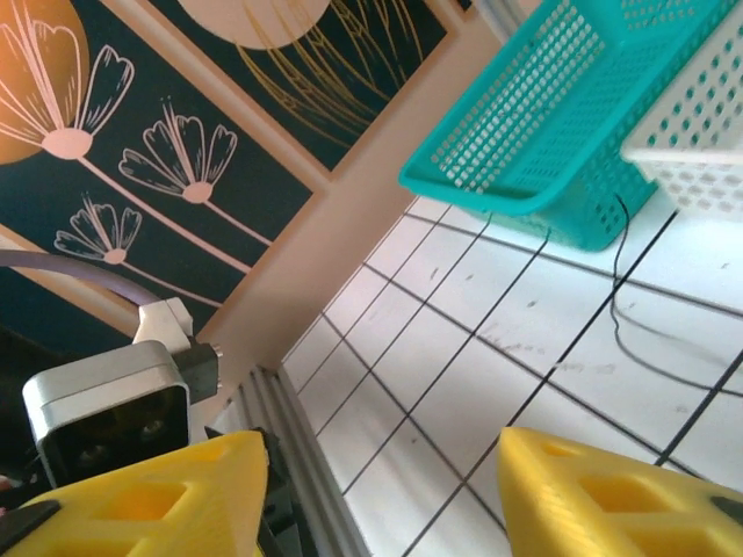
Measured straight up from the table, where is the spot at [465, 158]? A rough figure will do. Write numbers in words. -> Fifty-eight millimetres.
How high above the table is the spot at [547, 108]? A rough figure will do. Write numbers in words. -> Twenty-one millimetres.
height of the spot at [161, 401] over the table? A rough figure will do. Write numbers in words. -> Two hundred fifty-two millimetres.
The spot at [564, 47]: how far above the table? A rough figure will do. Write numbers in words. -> Fifty-three millimetres.
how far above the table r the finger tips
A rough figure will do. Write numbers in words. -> Two hundred thirty-one millimetres.
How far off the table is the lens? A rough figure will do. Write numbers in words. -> Two hundred ninety-four millimetres.
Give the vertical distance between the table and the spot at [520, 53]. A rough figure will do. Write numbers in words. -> Eighty-eight millimetres.
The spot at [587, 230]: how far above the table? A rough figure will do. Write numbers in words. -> Thirty-six millimetres.
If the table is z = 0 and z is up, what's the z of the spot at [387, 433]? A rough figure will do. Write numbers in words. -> Zero millimetres.
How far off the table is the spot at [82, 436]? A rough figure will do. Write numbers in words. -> Two hundred sixty-six millimetres.
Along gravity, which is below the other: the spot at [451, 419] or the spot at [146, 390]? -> The spot at [451, 419].
